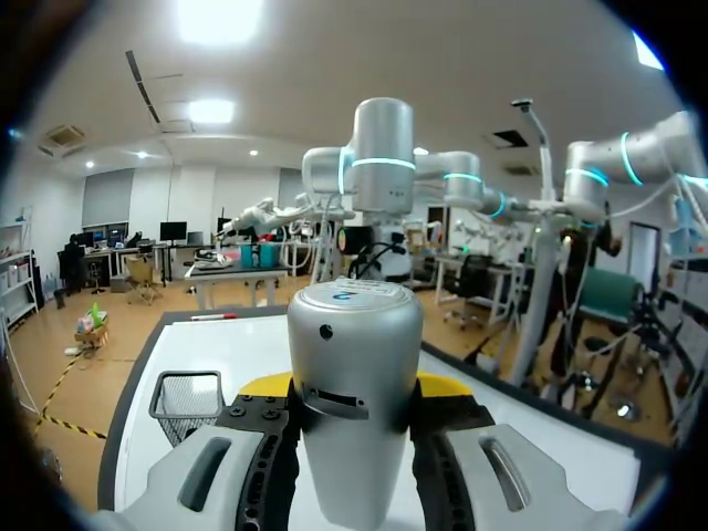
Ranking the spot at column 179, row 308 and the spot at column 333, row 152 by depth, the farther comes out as the spot at column 179, row 308.
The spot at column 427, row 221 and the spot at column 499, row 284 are 10.0 feet apart.
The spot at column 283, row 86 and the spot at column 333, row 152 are 8.2 feet apart.
